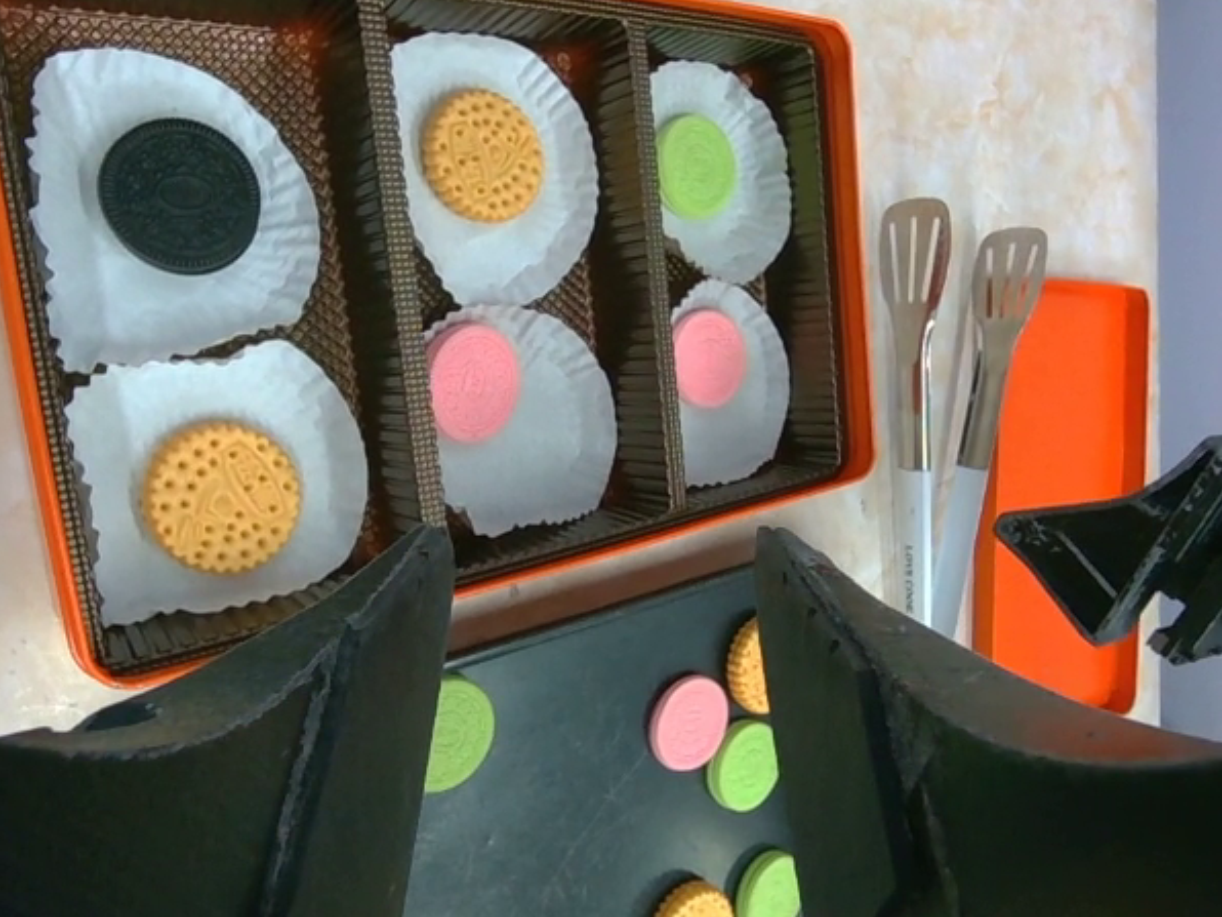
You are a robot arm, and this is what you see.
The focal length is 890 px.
Question: Listing the pink cookie located at x=685, y=729 and the orange cookie located at x=220, y=495 by position from left to right, someone accidentally reversed the order. Which ended up last, the orange cookie located at x=220, y=495 or the pink cookie located at x=685, y=729?
Answer: the orange cookie

Question: Moving straight at a fixed speed, which of the pink cookie located at x=685, y=729 or the orange cookie located at x=220, y=495 would take the camera fewer seconds to touch?
Answer: the orange cookie

Question: To get the orange cookie located at x=220, y=495 more centred, should the arm rotate the camera a bit right?
Answer: no

Question: Suppose the pink cookie located at x=685, y=729 and the orange cookie located at x=220, y=495 were shifted, keeping their distances from the camera, so it looked straight through both. Which would be in front, the orange cookie located at x=220, y=495 or the pink cookie located at x=685, y=729?
Answer: the orange cookie

